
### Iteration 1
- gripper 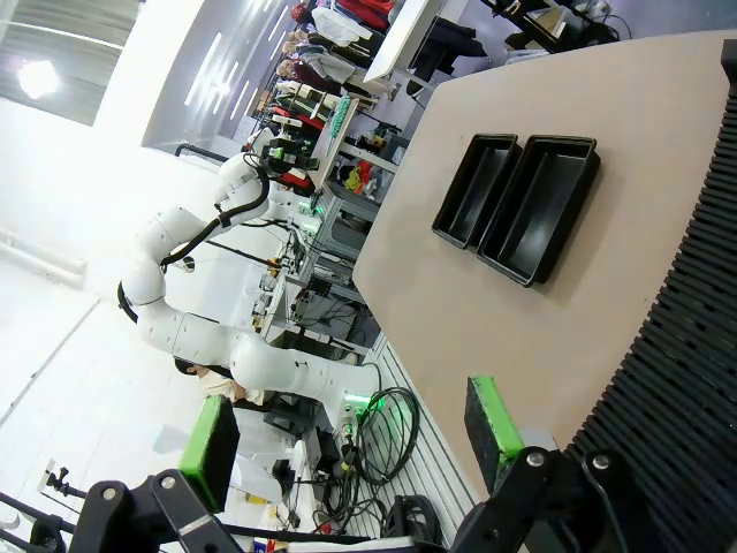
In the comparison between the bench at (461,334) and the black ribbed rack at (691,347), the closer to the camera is the black ribbed rack.

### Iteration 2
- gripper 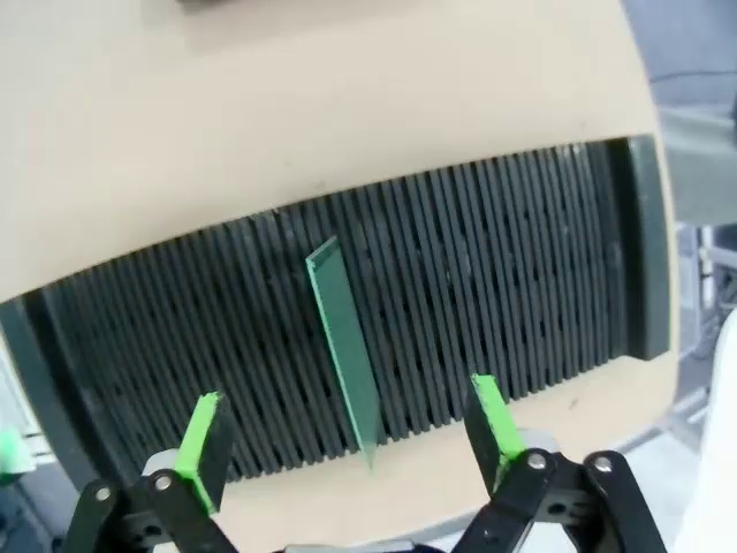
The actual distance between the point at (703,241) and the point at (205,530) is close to 1.89 metres.
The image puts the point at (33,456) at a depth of 0.40 metres.
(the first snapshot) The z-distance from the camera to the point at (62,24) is 2.84 metres.
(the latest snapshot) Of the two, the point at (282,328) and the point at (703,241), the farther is the point at (703,241).
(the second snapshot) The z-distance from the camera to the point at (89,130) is 0.23 metres.
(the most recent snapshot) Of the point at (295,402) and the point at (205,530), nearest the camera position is the point at (205,530).
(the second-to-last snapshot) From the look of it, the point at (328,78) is 4.74 metres from the camera.
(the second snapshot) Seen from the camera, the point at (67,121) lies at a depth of 0.22 metres.
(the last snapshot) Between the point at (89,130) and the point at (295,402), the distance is 0.24 metres.
